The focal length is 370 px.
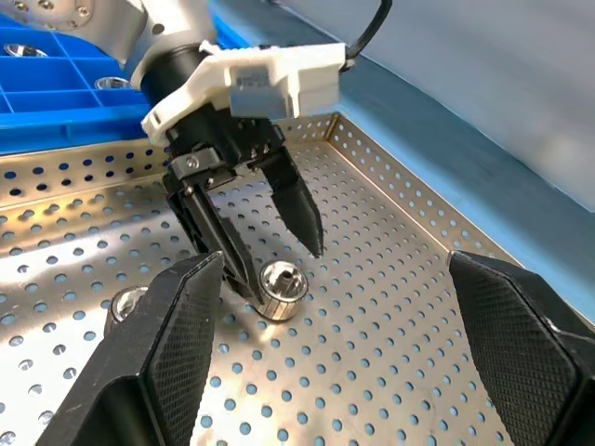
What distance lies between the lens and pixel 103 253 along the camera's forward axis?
23.8 cm

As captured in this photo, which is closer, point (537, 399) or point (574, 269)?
point (537, 399)

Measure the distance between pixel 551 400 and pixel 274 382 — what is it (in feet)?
0.578

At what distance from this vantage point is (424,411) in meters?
0.235

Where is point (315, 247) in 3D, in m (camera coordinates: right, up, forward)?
(0.017, -0.017, 0.248)

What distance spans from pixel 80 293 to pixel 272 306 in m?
0.115

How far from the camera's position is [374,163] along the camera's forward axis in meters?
0.404

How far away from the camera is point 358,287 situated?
29.5 centimetres

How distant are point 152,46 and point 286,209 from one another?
123 millimetres

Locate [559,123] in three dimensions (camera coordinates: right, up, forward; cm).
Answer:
(39.0, 14.4, 52.4)

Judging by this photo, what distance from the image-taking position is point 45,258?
223 millimetres

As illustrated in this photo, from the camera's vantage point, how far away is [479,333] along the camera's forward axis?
86mm

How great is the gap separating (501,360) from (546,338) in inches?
0.59

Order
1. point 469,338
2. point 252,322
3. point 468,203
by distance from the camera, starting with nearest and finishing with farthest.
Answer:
point 469,338, point 252,322, point 468,203

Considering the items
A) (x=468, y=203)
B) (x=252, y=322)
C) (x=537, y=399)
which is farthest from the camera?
(x=468, y=203)

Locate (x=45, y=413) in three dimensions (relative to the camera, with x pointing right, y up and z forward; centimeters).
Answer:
(-11.7, -9.2, 17.3)

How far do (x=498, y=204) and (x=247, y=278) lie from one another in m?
0.397

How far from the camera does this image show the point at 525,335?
0.069 metres

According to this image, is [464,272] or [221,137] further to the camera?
[221,137]

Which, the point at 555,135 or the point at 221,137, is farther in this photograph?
the point at 555,135

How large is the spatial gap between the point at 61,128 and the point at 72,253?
0.259 feet

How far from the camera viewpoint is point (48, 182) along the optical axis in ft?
0.794

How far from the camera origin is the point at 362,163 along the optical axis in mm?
413
